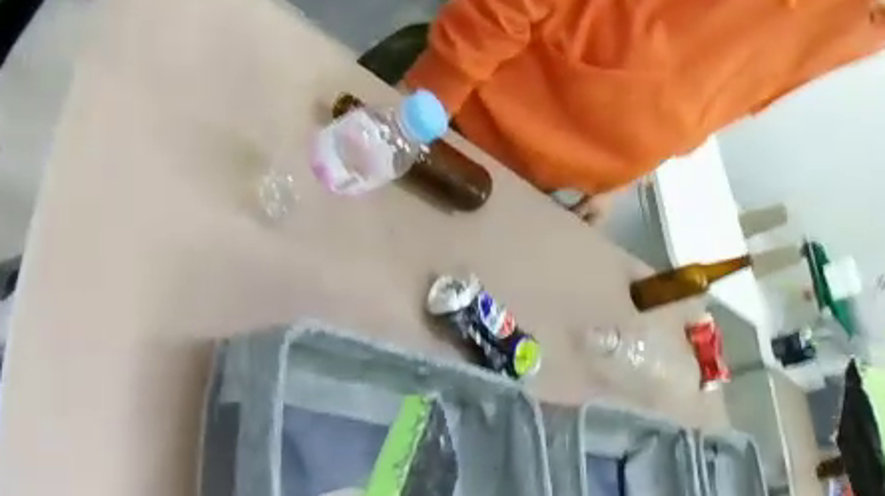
<question>Viewed from the camera, which direction does the red can seen at (706, 351) move if it trades places with the dark can seen at (487, 325): left or right?</question>
<answer>left</answer>
<question>If this photo were rotated 90 degrees counterclockwise, would the red can seen at (706, 351) end up above or below the dark can seen at (487, 325)?</question>
<answer>above</answer>
